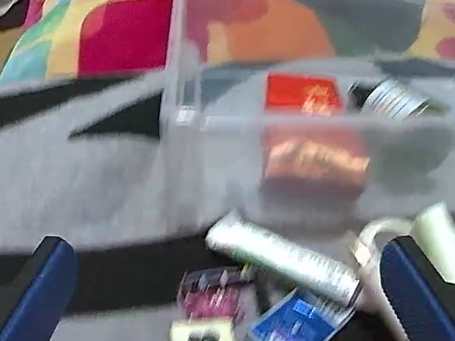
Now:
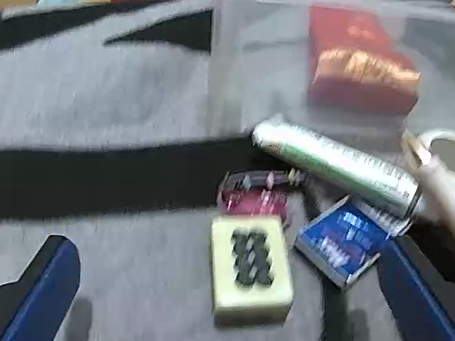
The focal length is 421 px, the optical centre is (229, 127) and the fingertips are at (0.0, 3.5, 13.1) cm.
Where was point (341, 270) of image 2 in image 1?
out of view
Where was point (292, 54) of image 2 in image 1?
[246, 145]
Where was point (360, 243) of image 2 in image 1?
[304, 336]
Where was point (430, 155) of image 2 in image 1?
[369, 255]
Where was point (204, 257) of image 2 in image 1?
out of view
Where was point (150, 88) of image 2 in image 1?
[114, 183]
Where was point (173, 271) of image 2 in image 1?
out of view
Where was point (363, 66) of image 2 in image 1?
[311, 161]
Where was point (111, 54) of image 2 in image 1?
[77, 148]
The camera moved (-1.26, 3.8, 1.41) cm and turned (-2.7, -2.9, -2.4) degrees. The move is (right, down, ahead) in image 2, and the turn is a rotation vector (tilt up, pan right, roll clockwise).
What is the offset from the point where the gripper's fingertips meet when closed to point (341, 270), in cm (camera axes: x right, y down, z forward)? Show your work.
Match in image 1: out of view, so can't triangulate
Depth by eye ≈ 13.7 cm
Right of the camera ≈ 3.9 cm
Down from the camera ≈ 5.0 cm
From the fingertips = (right, down, depth) - fingertips = (3.9, 5.0, 13.7) - (0.0, 3.5, 13.1) = (3.9, 1.5, 0.6) cm
Between the fingers? maybe
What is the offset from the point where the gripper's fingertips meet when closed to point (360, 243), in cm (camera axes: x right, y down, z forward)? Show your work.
Match in image 1: (304, 336)
Lens distortion: too large to triangulate
Depth by eye ≈ 14.6 cm
Right of the camera ≈ 4.8 cm
Down from the camera ≈ 4.3 cm
From the fingertips = (right, down, depth) - fingertips = (4.8, 4.3, 14.6) - (0.0, 3.5, 13.1) = (4.8, 0.8, 1.5) cm
Between the fingers? maybe
